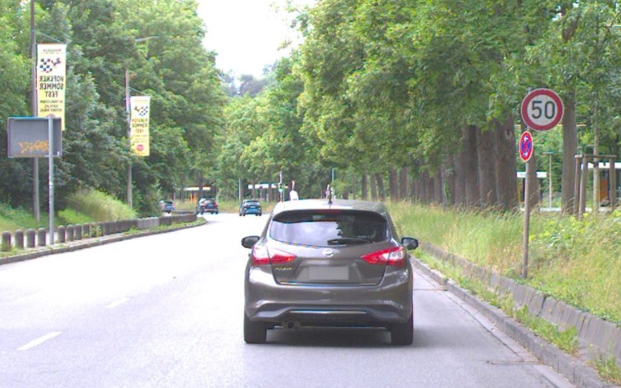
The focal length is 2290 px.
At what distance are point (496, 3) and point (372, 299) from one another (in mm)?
25908

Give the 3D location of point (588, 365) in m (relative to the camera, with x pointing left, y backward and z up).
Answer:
(-2.36, -19.28, -1.45)

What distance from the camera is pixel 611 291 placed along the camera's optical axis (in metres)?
25.2

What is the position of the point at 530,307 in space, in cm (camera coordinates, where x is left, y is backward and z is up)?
(-269, -2788, -138)

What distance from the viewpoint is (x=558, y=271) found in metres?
30.9

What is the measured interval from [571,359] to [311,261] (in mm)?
3103

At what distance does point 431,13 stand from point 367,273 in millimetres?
31031

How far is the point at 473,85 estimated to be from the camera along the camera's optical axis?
58126mm

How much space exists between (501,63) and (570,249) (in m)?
23.1

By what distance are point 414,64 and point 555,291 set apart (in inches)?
1185

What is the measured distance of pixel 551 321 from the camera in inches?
978

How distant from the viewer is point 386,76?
58.1 meters

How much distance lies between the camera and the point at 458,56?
177 feet

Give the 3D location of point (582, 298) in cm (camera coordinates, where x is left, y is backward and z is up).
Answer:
(-299, -2498, -113)

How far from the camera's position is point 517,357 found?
73.4 feet

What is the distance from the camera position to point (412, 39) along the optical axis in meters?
52.4

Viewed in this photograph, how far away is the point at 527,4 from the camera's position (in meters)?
52.9
